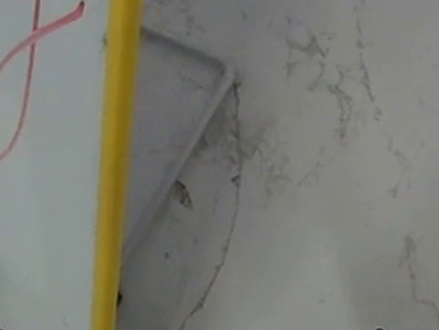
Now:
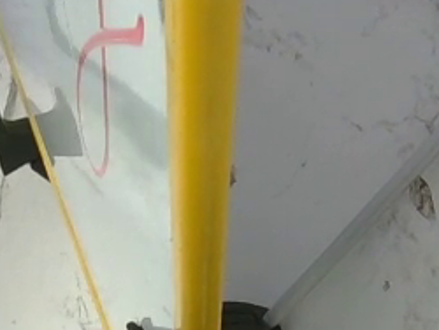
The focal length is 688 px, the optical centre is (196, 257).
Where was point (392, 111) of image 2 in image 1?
[157, 142]
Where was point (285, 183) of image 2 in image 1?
hidden
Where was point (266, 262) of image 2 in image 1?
hidden
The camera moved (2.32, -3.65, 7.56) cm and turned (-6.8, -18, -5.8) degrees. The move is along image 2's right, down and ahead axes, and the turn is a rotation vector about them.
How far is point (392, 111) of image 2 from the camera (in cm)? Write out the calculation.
In image 1: (157, 142)
Lens distortion: small
Corrected for the turn = (157, 142) rotated by (6.8, 18, 5.8) degrees = (396, 58)
Shift in y = 58 - 111 = -53 px
Pixels from centre = 58 - 257 = -199 px
Depth = (focal length * move down - pixels from centre * move ahead) / shift = (688 * (-3.65) - (-199) * 7.56) / (-53) = (-2511.2 - (-1504.44)) / (-53) = -1006.76 / (-53) = 19.0 cm
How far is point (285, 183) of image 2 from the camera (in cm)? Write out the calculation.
In image 1: hidden, so can't triangulate
Estimated depth ≈ 21.3 cm
